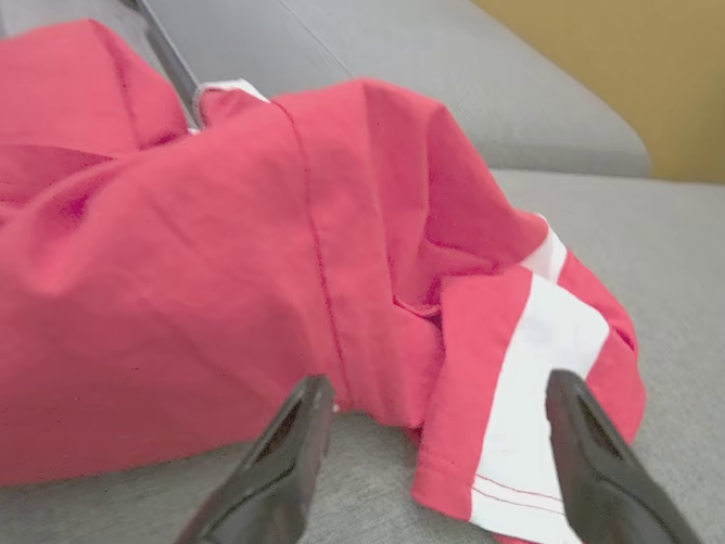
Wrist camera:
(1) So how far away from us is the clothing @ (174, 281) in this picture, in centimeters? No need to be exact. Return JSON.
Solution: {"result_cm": 16}
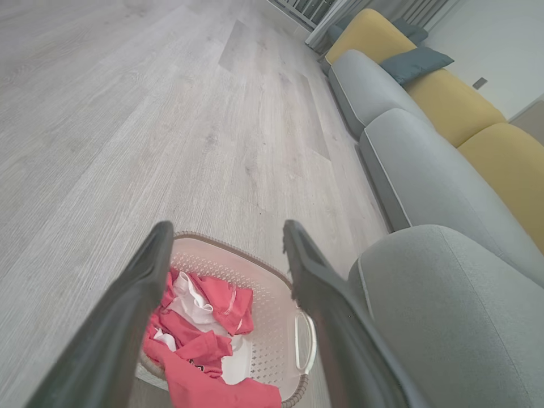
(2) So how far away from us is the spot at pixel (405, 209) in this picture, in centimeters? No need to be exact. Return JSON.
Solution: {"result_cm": 134}
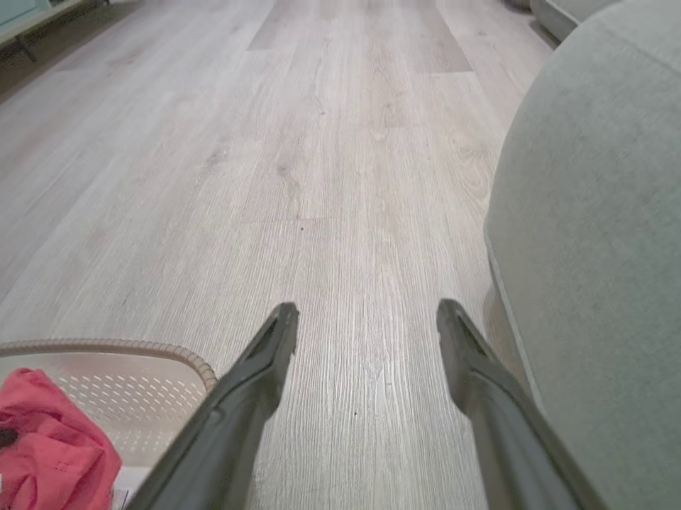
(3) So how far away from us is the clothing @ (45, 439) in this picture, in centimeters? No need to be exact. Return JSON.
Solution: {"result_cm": 24}
